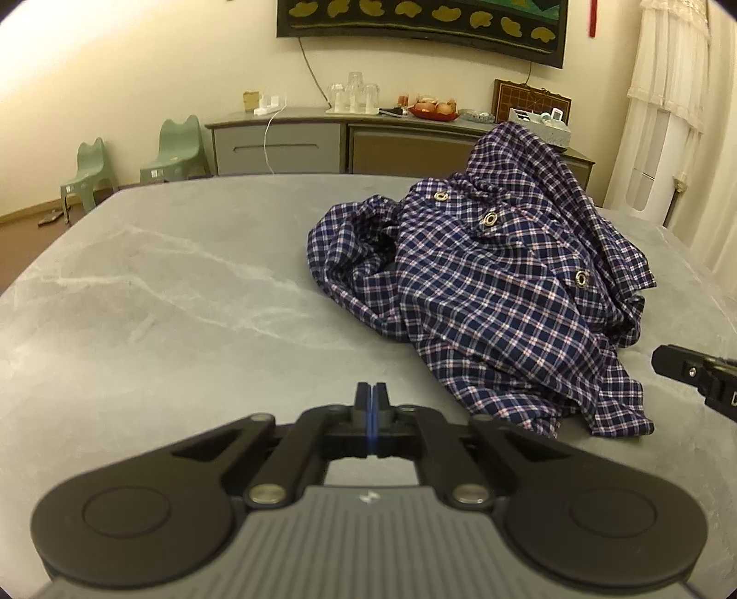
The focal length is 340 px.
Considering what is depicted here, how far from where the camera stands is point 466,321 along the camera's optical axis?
19.7 cm

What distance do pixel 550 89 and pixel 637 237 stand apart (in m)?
1.36

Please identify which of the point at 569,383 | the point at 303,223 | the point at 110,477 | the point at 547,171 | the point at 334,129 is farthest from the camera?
the point at 334,129

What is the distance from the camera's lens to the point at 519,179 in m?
0.28

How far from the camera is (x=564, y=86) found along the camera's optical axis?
131.0 cm

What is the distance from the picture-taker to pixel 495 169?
0.987ft

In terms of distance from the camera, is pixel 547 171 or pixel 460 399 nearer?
pixel 460 399

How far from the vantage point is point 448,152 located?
132.5 centimetres

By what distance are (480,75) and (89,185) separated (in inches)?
90.93

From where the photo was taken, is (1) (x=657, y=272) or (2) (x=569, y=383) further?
(1) (x=657, y=272)

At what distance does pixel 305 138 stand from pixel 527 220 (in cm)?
135.6

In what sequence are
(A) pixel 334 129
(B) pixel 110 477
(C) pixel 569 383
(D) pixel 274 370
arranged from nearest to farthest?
(B) pixel 110 477, (C) pixel 569 383, (D) pixel 274 370, (A) pixel 334 129

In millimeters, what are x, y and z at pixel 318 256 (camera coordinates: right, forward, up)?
(-45, 296, 51)

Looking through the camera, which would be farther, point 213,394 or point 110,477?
point 213,394

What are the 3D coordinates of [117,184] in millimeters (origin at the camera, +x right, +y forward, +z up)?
(-1652, 1685, 853)

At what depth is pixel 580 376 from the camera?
188mm

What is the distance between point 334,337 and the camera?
252mm

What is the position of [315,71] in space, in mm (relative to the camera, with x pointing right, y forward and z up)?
(-272, 1369, 1191)

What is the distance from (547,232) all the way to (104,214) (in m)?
0.62

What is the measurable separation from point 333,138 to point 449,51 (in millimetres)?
758

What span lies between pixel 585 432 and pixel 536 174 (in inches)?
9.60

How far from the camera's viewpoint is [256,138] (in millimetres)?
1318

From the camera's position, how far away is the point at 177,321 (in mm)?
256
